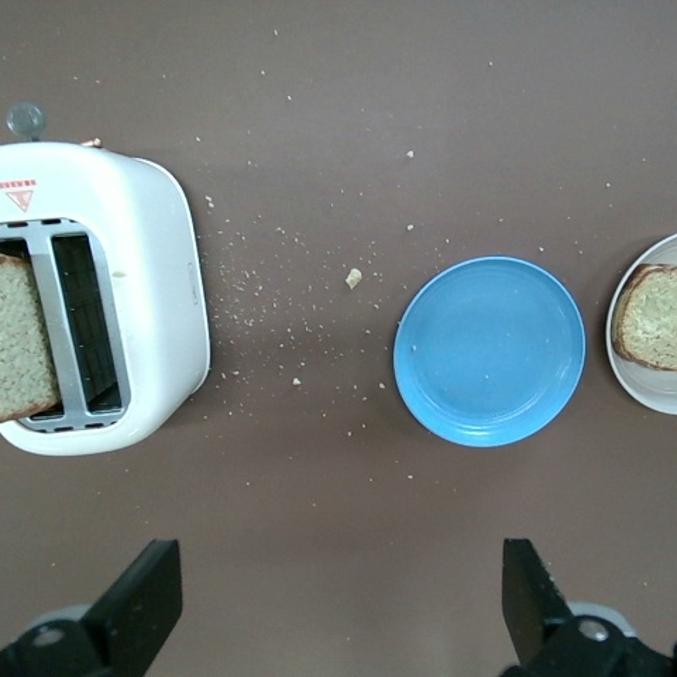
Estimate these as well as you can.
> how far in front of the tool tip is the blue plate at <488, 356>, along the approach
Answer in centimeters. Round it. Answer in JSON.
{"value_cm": 41}
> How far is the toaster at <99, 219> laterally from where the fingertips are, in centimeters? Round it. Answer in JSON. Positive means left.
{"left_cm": 18}
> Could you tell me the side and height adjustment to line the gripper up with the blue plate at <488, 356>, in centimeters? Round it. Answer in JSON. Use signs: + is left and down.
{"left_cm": -12, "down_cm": -1}
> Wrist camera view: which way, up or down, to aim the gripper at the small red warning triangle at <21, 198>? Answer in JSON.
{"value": "up"}
